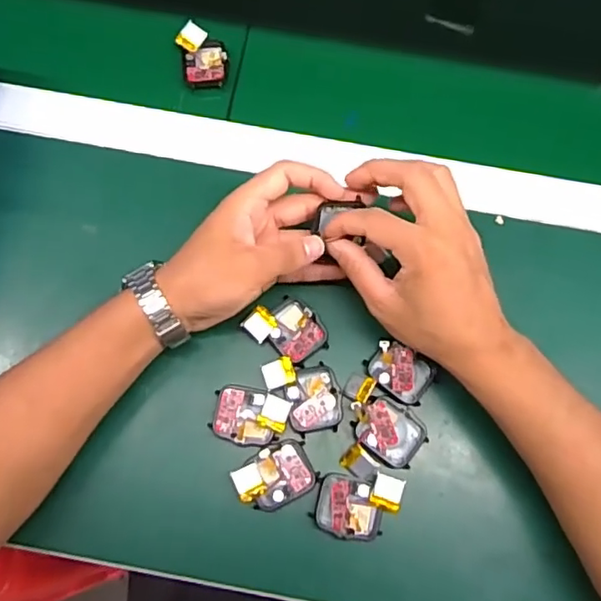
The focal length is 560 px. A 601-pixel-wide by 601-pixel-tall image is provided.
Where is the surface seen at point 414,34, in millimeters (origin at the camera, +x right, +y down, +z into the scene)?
(247, -577, 1226)

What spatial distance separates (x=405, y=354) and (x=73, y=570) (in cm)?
60.6

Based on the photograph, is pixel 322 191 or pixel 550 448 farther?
pixel 322 191

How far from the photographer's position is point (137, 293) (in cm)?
35.8

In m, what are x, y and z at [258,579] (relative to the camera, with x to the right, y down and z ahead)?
(-0.030, 0.198, 0.400)

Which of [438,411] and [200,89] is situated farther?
[200,89]

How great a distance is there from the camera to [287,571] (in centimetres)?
40.2

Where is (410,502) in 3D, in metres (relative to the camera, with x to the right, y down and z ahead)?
(0.076, 0.140, 0.392)

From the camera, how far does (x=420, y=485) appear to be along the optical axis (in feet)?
1.280

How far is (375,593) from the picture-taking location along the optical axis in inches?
15.46

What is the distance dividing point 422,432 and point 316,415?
74 millimetres

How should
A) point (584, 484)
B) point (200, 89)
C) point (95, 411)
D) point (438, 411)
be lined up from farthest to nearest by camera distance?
point (200, 89) → point (438, 411) → point (95, 411) → point (584, 484)

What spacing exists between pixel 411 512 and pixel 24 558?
52.9cm

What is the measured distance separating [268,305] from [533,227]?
21.6 centimetres

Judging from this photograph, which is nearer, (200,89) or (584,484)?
(584,484)

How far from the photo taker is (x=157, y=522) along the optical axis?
390 millimetres

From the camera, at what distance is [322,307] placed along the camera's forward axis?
16.73 inches

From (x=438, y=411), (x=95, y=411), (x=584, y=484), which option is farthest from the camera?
(x=438, y=411)

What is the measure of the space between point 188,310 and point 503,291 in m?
0.245

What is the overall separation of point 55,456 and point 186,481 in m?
0.090

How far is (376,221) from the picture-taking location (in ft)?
1.142

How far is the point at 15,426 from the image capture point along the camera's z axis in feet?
1.102

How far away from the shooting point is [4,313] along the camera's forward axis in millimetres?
470
